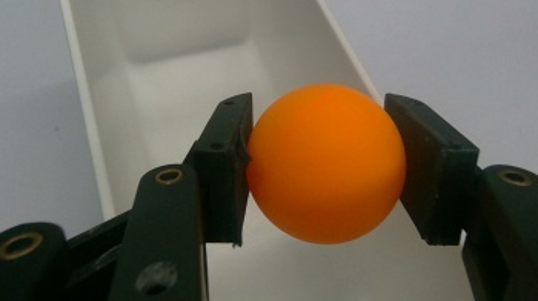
Q1. How much jaw opening does the orange ball require? Report lengths in centimeters.
A1. around 4.1 cm

Q2. Give me the depth of the orange ball. Report lengths in centimeters.
A2. around 8.1 cm

